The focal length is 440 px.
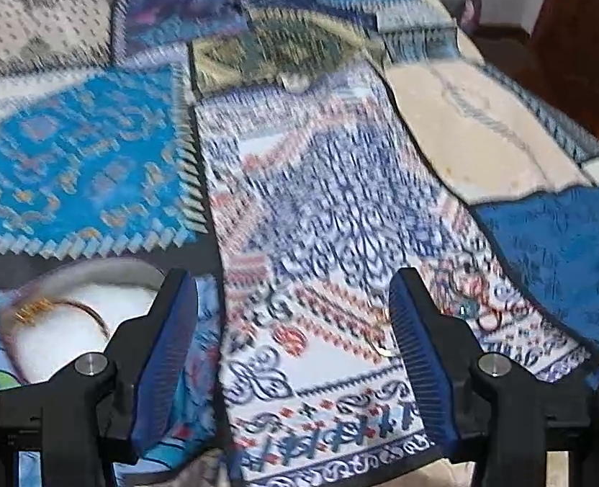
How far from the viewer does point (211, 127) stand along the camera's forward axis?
0.336 metres

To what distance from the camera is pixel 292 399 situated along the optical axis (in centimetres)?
18.5

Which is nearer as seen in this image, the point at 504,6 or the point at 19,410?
the point at 19,410

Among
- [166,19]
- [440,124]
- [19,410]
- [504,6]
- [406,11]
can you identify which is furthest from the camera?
[504,6]

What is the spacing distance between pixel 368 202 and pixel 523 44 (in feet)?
7.727

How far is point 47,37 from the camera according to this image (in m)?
0.463

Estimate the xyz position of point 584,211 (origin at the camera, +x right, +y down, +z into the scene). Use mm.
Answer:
(215, -16, 285)

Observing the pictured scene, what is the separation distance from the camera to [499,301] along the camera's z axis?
226mm

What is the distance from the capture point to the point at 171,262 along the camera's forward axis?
0.270m

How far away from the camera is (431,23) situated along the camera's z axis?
611 mm

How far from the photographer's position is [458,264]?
0.787 feet

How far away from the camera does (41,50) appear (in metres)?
0.462

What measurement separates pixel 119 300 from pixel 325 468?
137mm

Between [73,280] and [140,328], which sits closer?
[140,328]

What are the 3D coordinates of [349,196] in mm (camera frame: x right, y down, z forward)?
(29, -27, 256)

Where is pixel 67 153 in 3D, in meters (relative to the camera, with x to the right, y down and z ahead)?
(-0.180, -0.064, 0.304)

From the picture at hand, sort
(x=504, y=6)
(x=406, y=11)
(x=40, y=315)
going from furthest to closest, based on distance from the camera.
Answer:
(x=504, y=6) → (x=406, y=11) → (x=40, y=315)

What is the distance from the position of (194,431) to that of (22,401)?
0.416 feet

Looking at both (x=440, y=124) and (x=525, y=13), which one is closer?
(x=440, y=124)

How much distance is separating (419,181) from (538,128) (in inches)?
7.15

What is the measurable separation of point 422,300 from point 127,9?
0.620m

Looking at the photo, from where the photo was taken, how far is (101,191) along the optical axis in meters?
0.290

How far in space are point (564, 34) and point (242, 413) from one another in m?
2.252
